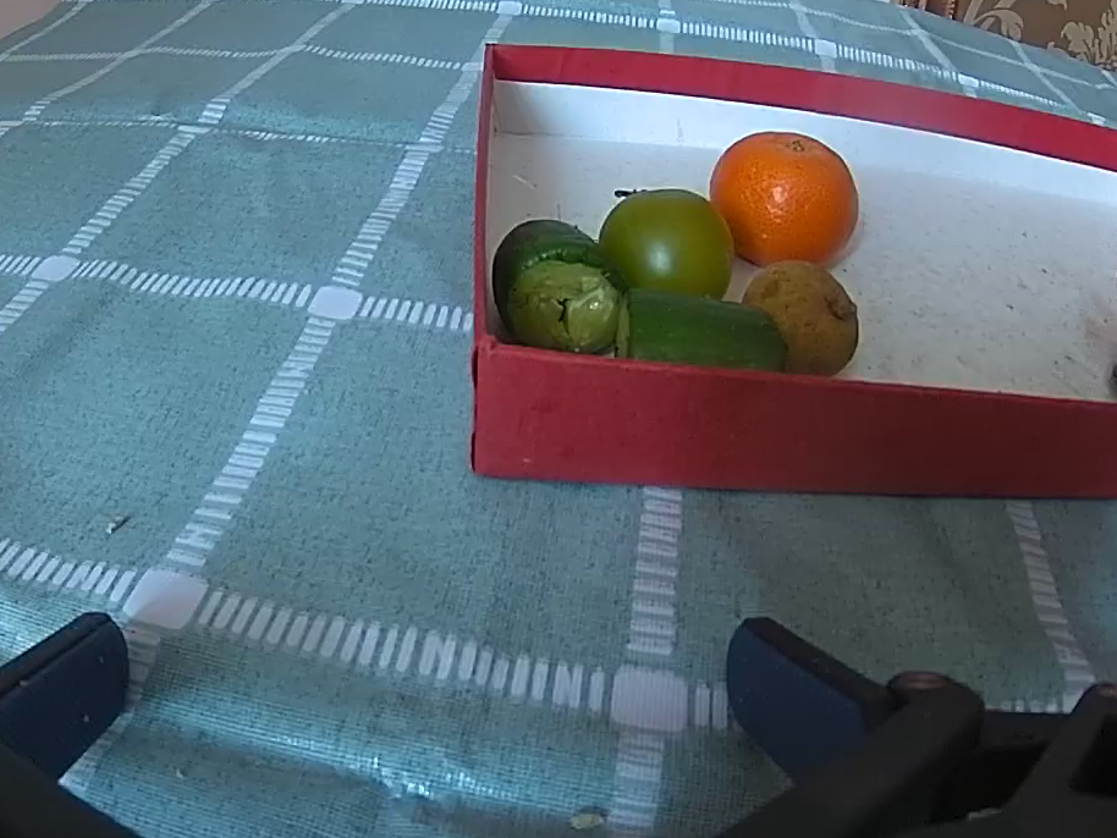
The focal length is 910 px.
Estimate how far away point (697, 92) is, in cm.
31.0
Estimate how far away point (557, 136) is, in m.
0.318
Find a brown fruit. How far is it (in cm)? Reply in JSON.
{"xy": [802, 316], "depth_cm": 19.6}
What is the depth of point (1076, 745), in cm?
7.0
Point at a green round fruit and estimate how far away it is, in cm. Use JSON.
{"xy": [666, 242], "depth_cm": 21.0}
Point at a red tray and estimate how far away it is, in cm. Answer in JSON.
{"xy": [881, 433], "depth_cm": 16.8}
